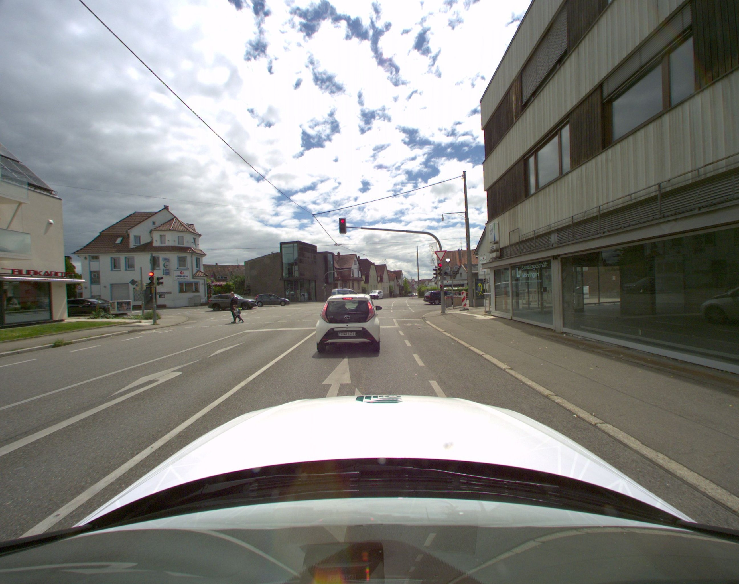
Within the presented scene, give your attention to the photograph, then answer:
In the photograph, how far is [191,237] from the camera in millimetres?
38947

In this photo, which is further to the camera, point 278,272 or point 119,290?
point 278,272

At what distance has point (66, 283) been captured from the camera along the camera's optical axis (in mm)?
16884

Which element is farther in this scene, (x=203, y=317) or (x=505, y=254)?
(x=203, y=317)

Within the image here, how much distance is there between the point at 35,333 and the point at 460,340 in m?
17.5

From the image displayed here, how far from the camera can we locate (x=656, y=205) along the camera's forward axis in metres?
5.09

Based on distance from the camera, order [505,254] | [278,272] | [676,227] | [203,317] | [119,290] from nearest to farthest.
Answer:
1. [676,227]
2. [505,254]
3. [203,317]
4. [119,290]
5. [278,272]

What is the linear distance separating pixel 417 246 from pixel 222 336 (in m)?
52.4

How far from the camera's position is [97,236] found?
3661 cm

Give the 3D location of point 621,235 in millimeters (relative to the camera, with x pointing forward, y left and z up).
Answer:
(5717, -5113, 1129)

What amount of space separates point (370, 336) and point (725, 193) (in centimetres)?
656

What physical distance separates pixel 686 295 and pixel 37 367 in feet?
62.6

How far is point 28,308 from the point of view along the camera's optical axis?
15.3 meters

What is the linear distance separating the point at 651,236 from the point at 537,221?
4106 millimetres

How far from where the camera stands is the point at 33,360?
310 inches

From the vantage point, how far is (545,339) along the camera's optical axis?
756cm

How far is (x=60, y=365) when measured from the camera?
693 cm

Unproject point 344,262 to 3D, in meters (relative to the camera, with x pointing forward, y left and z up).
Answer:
(66.71, 7.33, 6.71)

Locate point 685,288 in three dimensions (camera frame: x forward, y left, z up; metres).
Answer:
(9.29, -10.46, 0.05)

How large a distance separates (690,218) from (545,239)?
14.7 ft

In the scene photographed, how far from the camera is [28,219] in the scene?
15.0 meters

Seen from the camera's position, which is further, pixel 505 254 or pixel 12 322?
pixel 12 322

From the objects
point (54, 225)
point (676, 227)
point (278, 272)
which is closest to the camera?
point (676, 227)
